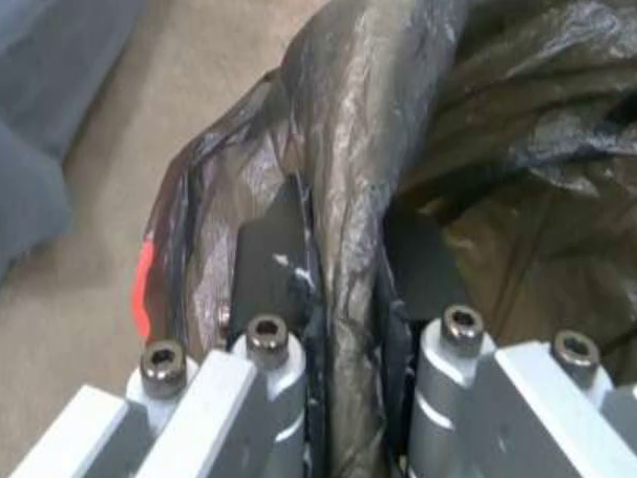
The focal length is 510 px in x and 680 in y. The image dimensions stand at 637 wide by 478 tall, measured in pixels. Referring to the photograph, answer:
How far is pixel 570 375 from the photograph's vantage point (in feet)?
0.307

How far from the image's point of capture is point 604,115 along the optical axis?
8.15 inches

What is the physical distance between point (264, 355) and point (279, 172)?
0.221ft

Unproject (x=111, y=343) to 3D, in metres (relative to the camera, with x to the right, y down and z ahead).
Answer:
(-0.253, 0.096, 0.616)

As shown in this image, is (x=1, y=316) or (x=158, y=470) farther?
(x=1, y=316)

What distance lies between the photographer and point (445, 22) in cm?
13.6

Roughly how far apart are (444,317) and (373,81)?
0.149ft

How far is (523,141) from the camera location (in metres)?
0.206

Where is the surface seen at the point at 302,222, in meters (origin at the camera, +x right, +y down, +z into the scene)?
(-0.004, -0.003, 0.123)

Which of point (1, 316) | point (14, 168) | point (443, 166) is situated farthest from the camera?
point (1, 316)

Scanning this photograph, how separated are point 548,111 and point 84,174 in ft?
2.325

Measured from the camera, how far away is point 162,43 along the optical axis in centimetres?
96.8

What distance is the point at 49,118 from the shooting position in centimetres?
55.7

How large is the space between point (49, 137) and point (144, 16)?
51.3 centimetres

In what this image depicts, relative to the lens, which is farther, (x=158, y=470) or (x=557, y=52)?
(x=557, y=52)

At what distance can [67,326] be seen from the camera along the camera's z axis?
24.32 inches

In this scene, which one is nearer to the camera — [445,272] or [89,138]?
[445,272]

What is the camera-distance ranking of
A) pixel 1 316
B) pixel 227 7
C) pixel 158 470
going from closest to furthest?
pixel 158 470
pixel 1 316
pixel 227 7

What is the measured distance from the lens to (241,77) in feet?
3.108

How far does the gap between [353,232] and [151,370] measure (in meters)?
0.046

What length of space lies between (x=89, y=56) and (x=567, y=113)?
601 mm

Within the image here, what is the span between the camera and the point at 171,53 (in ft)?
3.136

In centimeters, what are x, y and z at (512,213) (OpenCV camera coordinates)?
(8.0, -0.8, 22.3)
